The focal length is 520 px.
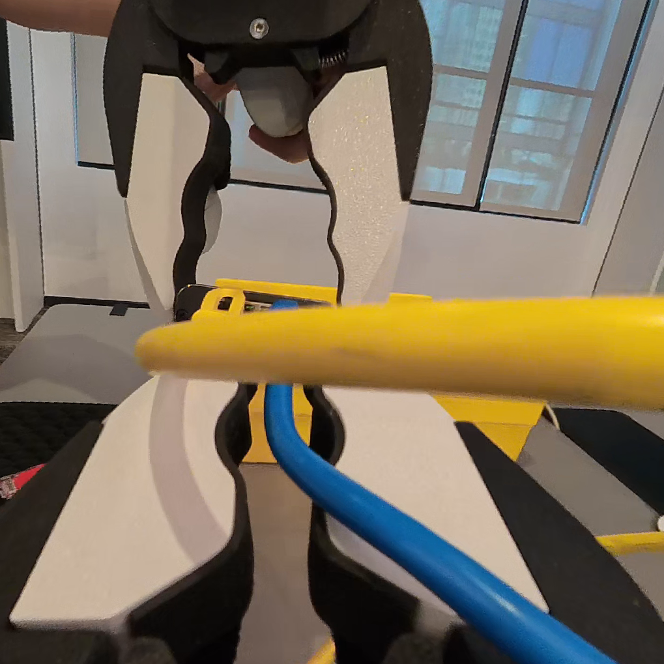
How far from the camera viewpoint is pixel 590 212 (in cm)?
340.8

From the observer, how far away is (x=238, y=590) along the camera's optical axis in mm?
73

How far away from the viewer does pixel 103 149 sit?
2.65 metres

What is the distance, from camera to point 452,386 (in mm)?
46

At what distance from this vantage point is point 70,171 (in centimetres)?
259.9

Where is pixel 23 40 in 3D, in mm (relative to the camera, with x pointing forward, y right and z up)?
(2326, -1389, 1301)

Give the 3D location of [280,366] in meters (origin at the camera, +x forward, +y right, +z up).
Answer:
(0.054, -0.005, -0.004)

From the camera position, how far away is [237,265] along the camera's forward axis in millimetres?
2962

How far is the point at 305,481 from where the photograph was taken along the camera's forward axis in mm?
75

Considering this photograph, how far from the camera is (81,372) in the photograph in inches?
20.72

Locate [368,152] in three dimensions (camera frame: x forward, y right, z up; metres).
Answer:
(0.170, 0.011, 0.055)

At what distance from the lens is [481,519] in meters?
0.08
